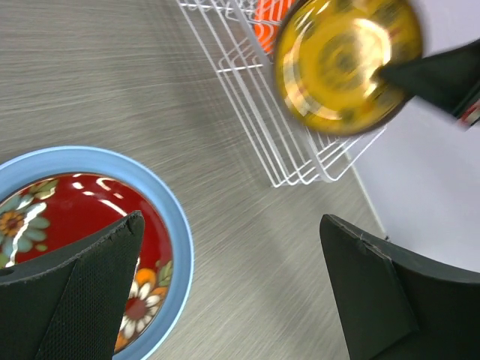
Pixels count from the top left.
In the pointing direction, the distance still to close between the jaws and the light blue plate at pixel (43, 163) is 9 centimeters.
The side offset from the fingertips to the dish rack at pixel (295, 155) works out to 11 centimeters right.
Relative to the gripper, the yellow plate at pixel (334, 43) is on the right.
Along the tool axis, the dish rack at pixel (295, 155) sits beyond the tool tip by 30 centimeters.
Centering the tool tip on the dark red floral plate at pixel (50, 211) calls for a sideways translation of 16 centimeters left.
